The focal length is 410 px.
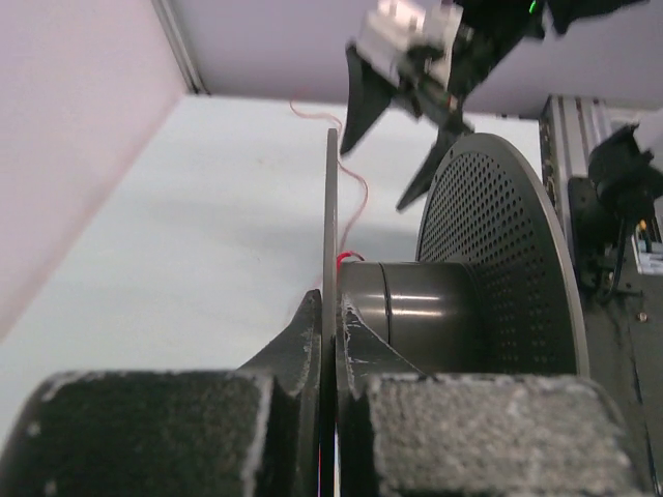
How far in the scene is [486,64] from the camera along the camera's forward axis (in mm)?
346

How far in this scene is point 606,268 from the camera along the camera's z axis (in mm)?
516

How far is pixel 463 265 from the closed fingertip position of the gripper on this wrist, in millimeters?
68

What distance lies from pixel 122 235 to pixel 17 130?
0.192 m

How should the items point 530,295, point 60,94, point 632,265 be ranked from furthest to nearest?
point 60,94, point 632,265, point 530,295

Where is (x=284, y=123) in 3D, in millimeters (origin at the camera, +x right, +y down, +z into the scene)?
(-97, -244, 770)

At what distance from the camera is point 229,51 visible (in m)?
0.832

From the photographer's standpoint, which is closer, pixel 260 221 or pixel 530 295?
pixel 530 295

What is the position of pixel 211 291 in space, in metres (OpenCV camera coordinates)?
(-0.172, 0.056, 0.565)

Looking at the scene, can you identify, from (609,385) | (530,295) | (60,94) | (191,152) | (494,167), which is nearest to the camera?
(530,295)

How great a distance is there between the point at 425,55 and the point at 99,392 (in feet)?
1.013

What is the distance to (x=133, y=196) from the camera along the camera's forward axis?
2.269ft

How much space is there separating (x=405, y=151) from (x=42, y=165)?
1.830 ft

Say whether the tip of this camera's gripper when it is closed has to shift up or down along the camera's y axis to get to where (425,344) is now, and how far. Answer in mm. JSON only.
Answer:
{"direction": "down", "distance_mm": 20}

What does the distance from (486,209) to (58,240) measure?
67.1cm

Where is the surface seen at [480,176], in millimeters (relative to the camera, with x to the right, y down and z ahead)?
(60, -31, 167)

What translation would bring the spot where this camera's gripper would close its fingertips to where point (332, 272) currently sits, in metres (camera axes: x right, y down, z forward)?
(0.001, -0.012, -0.033)

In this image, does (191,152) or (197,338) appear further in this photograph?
(191,152)

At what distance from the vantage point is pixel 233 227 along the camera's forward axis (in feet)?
2.067

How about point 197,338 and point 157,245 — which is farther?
point 157,245

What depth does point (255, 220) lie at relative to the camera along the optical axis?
0.635 metres

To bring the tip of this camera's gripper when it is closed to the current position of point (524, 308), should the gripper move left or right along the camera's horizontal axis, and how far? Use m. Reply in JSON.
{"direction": "right", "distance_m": 0.064}

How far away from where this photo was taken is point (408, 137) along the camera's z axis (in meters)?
0.716

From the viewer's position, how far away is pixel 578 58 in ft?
2.226

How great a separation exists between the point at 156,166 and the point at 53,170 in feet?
0.554

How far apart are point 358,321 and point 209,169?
0.665 meters

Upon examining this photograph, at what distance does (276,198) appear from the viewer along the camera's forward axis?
0.658 metres
